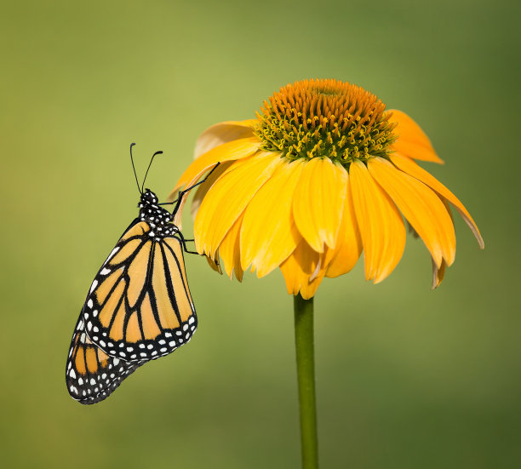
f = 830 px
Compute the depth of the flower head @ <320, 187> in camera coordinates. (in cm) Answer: About 18.5 cm
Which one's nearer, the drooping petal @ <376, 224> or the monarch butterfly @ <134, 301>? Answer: The drooping petal
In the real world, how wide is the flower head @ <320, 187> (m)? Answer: About 0.066 m
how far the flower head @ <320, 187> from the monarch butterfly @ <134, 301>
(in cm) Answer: About 7.5 cm
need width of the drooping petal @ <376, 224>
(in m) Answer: About 0.010 m
